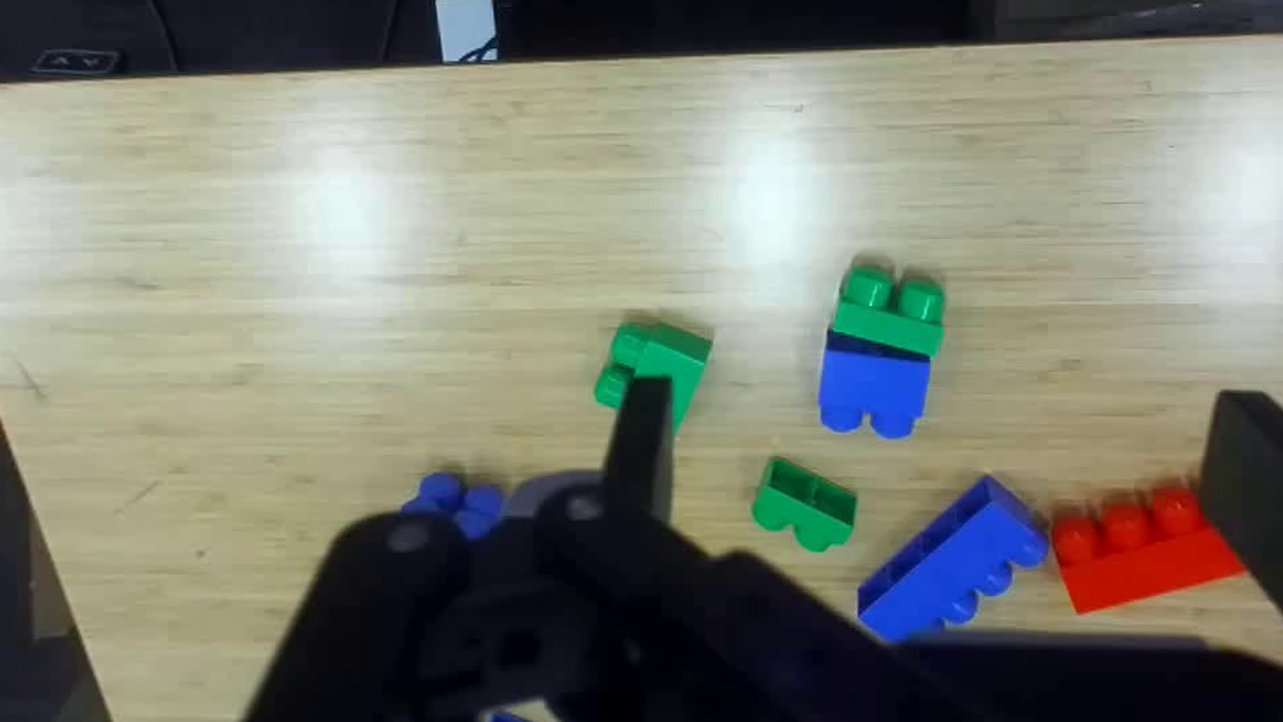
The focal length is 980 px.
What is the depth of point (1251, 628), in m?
0.676
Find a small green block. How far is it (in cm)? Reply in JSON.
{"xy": [885, 313], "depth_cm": 57.0}
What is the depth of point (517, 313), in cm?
63.2
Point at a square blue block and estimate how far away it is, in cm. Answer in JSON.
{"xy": [957, 561], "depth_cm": 63.5}
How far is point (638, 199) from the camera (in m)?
0.595
